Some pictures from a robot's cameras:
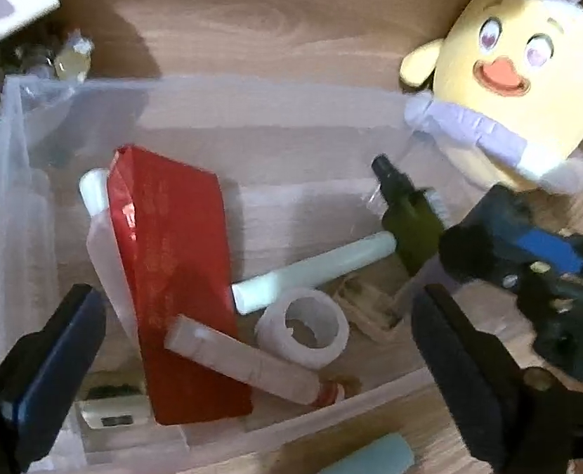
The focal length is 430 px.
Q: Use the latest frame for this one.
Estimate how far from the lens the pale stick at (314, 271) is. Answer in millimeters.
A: Around 223mm.
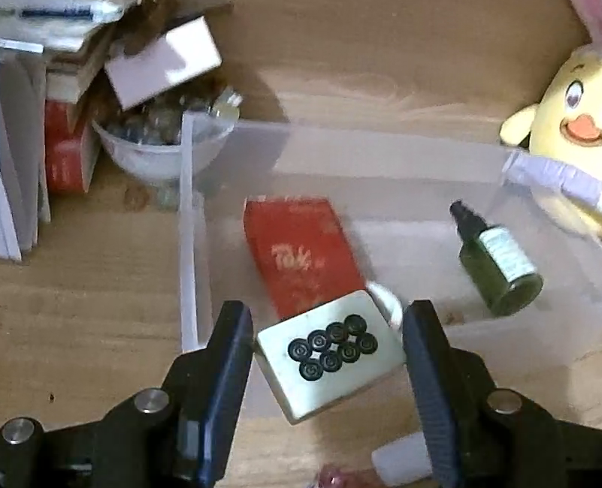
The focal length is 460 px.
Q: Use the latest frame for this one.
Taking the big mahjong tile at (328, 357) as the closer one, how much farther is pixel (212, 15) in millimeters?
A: 203mm more distance.
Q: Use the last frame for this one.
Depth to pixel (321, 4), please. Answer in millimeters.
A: It's 333mm away.
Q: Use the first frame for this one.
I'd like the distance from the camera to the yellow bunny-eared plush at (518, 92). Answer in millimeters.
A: 279mm or so.
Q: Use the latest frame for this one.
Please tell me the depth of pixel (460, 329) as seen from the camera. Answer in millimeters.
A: Maybe 189mm.
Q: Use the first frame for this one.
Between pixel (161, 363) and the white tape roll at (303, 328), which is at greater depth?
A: The white tape roll at (303, 328), I'd say.
